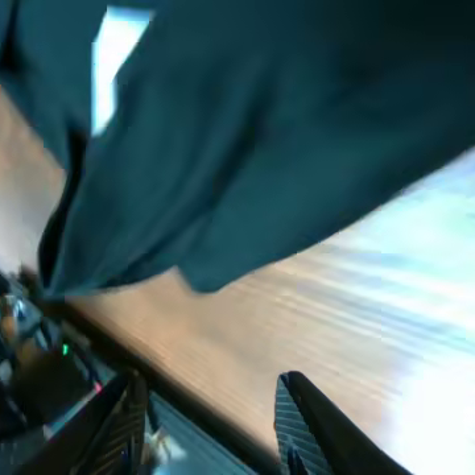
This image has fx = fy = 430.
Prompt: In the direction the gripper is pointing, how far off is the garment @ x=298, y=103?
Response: approx. 0.083 m

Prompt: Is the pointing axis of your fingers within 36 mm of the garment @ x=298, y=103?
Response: no

